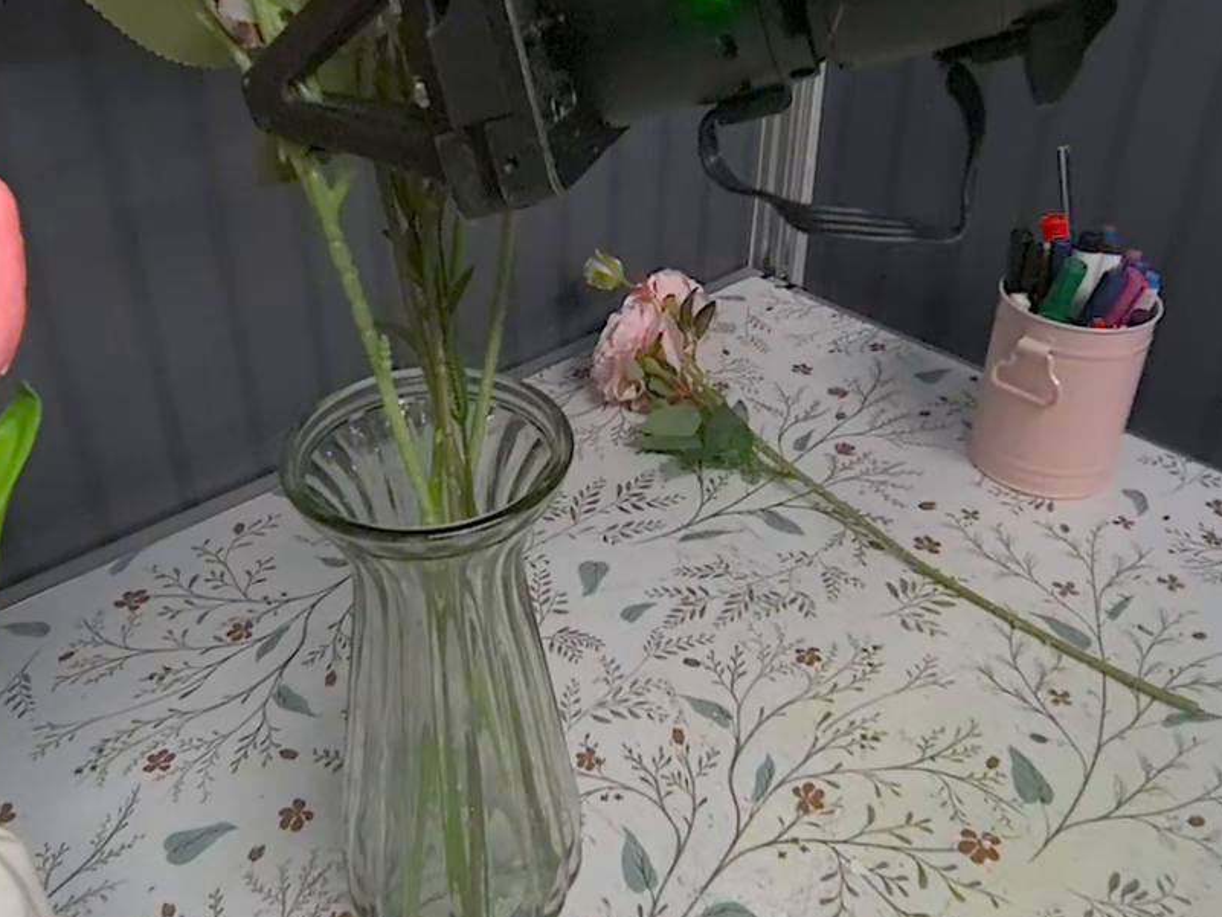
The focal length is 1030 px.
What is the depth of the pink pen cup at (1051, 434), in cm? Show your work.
Real size ≈ 10.8 cm
Endpoints: (1038, 495), (1076, 326)
Apparent size = sqrt((1076 - 1038)^2 + (495 - 326)^2) = 173 px
Depth = focal length * real size / apparent size = 1030 * 10.8 / 173 = 64.3 cm
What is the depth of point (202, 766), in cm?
50.8
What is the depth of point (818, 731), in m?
0.519
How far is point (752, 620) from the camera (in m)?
0.583
